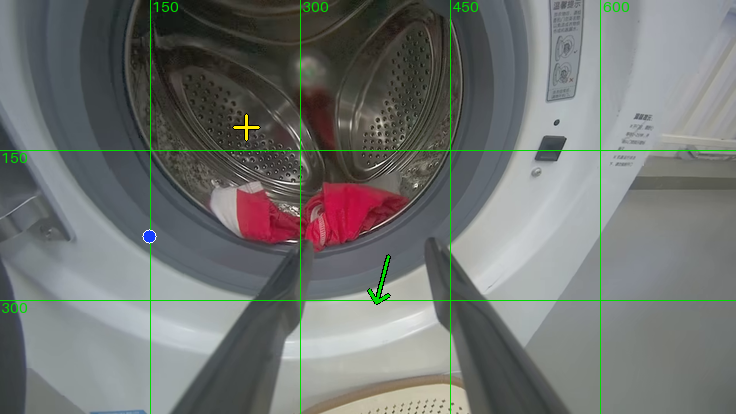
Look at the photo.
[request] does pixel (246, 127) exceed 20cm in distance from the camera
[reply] Yes
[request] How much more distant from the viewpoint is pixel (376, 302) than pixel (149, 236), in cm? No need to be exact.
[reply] It's 9cm deeper.
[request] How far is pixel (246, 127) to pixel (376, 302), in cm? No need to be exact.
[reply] That's roughly 42cm.
